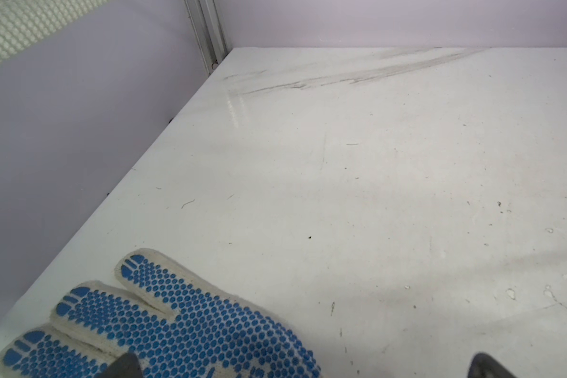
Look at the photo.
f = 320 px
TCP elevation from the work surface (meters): 0.071
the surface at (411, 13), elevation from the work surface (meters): 0.023
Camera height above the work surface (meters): 0.173
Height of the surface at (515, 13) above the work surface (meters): 0.020
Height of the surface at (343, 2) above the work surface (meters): 0.036
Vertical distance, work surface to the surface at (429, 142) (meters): 0.000
